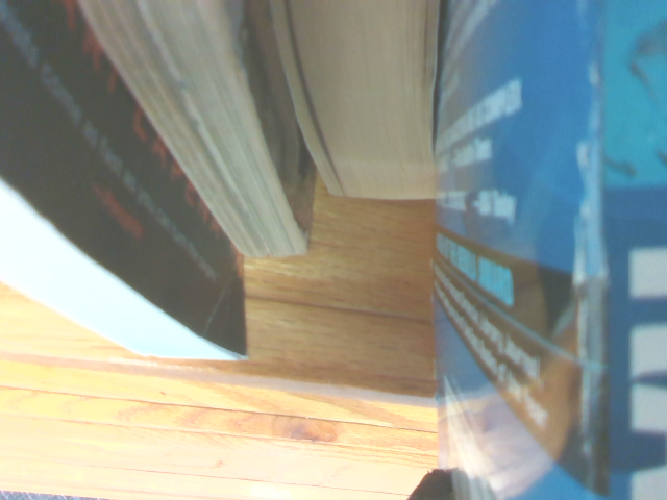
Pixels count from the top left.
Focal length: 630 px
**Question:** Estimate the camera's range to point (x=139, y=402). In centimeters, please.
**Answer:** 45.0 cm

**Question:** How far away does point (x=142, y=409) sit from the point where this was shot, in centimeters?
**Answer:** 45.0 cm

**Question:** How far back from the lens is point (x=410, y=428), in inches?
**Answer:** 19.0 in

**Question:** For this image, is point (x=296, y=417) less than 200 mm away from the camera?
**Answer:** No

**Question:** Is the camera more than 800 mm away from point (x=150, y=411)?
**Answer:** No

